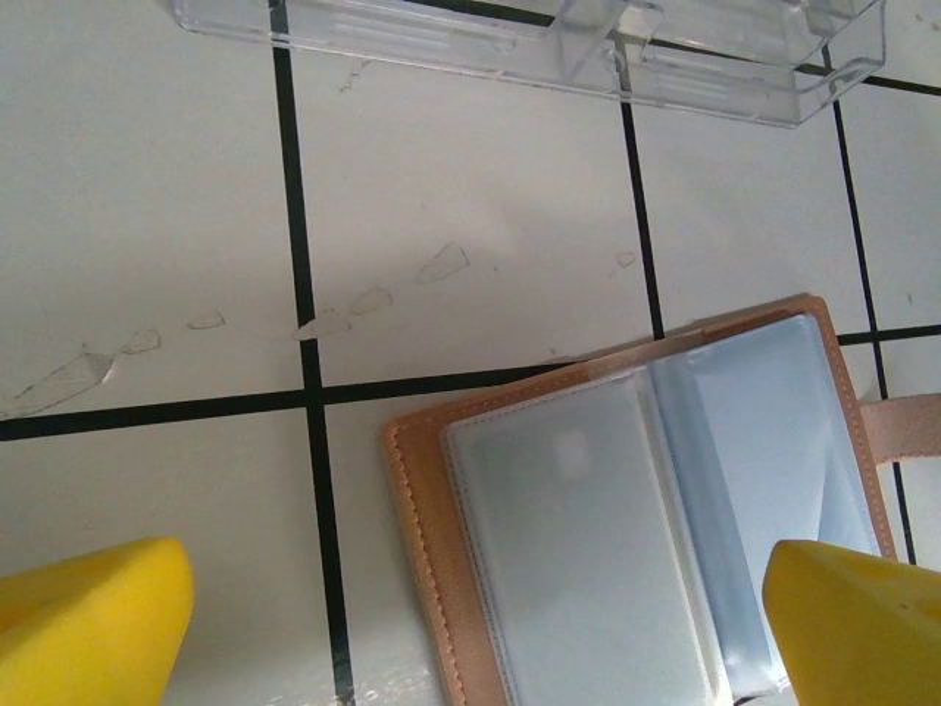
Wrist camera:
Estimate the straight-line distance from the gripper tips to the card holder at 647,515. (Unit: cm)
Estimated at 7.5 cm.

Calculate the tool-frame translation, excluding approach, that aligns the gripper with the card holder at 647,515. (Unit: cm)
Go 4.6 cm right and 3.3 cm down.

